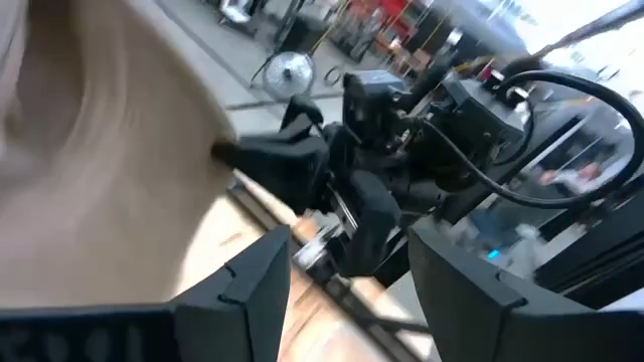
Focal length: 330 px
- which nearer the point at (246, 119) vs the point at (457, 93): the point at (457, 93)
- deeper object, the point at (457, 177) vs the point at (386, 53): the point at (386, 53)
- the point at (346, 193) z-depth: 22.1 centimeters
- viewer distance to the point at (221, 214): 81.4 centimeters
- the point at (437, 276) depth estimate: 8.5 centimeters
